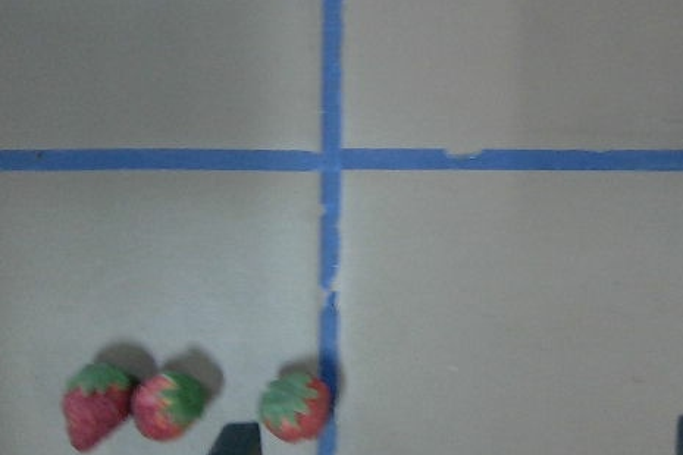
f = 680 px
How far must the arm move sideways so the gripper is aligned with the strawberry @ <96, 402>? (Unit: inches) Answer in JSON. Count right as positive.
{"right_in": -6.2}
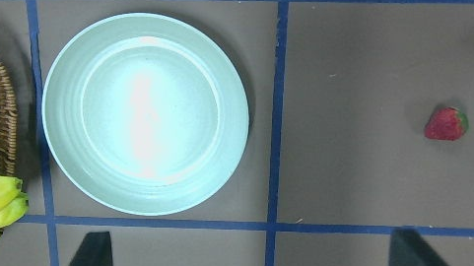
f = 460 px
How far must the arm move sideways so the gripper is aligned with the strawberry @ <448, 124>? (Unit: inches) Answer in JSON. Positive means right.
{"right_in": 7.8}
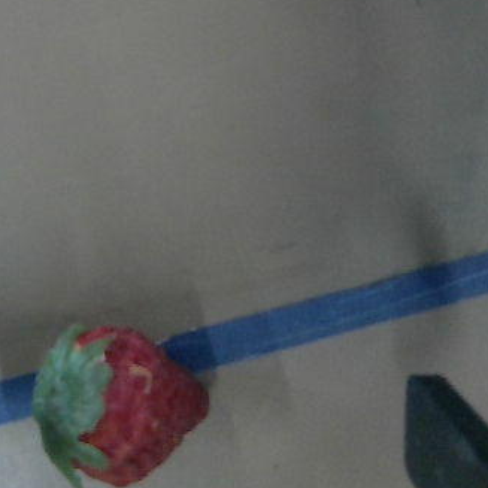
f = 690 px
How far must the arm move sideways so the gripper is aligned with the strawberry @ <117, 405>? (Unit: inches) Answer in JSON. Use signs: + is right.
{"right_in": -0.7}
